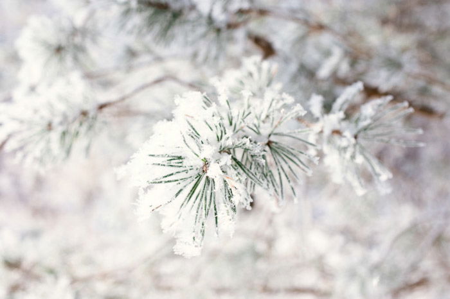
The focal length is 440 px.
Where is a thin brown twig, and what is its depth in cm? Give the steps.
Position in the image: (144, 88)
Endpoints: (98, 104), (195, 84)
Span in pixels = √((195 − 98)² + (104 − 84)²) = 99 px
Actual span ≈ 7.5 cm
Distance from the camera = focal length × actual span ÷ span in pixels = 440 × 7.5 ÷ 99 = 33.3 cm
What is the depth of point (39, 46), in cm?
39.1
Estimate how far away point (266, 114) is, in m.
0.242
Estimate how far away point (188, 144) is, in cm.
21.4
